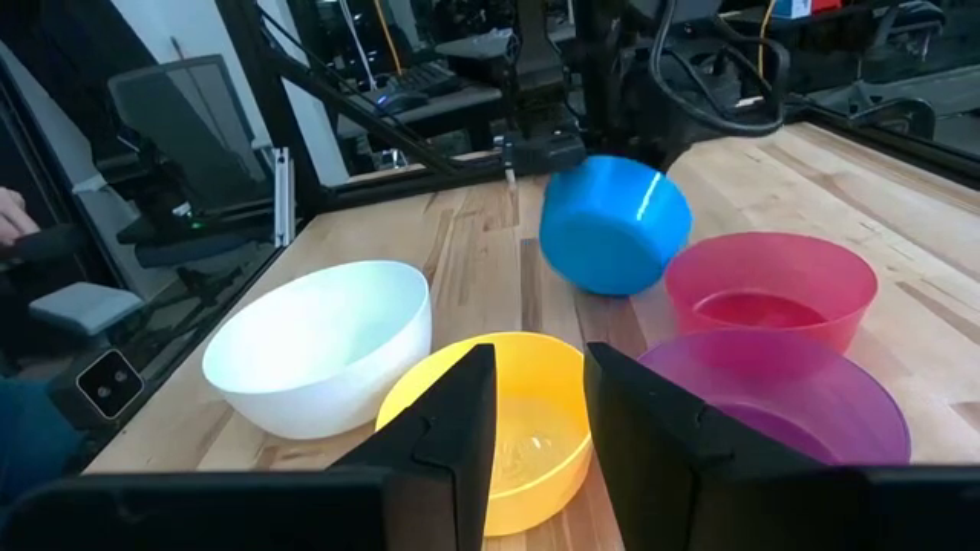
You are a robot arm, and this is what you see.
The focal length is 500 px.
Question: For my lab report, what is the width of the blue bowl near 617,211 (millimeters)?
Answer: 105

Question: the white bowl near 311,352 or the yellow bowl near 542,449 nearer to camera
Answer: yellow bowl

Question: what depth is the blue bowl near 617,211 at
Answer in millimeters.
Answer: 343

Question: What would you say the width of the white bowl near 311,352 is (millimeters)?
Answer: 133

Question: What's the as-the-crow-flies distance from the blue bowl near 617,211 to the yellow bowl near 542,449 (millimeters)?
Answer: 166

